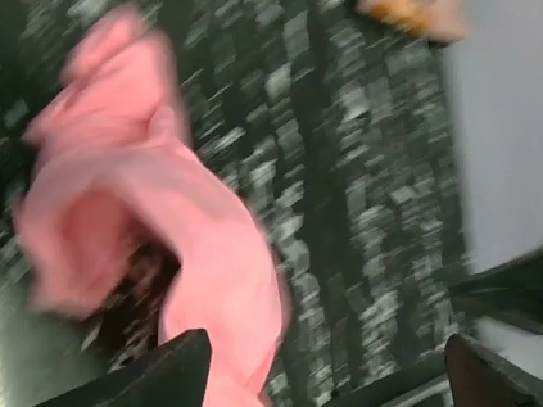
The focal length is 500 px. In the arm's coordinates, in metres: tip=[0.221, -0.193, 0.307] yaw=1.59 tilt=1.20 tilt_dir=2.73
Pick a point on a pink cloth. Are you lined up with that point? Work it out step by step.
Pink cloth: at (120, 182)
Going straight down, the gripper lands at: (19, 342)
Gap right in the image ≈ 0.026 m
Gap up in the image ≈ 0.105 m
Image right, in the arm's axes = (cos(yaw), sin(yaw)) = (cos(1.59), sin(1.59)) = (-0.019, 1.000)
Image up, in the arm's axes = (-sin(yaw), cos(yaw)) = (-1.000, -0.019)
Move = gap right × image right + gap up × image up = 0.026 × (-0.019, 1.000) + 0.105 × (-1.000, -0.019) = (-0.105, 0.024) m
New position = tip + move = (0.221, -0.193) + (-0.105, 0.024) = (0.116, -0.169) m
Length of the move = √((-0.105)² + 0.024²) = 0.108 m
Lined up (within 0.02 m)? 0.108 ≥ 0.02, so no
